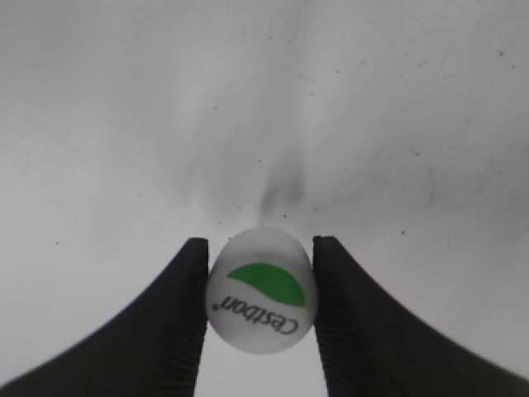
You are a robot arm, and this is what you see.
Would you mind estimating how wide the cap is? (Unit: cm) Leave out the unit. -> 2.8
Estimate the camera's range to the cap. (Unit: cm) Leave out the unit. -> 10.1
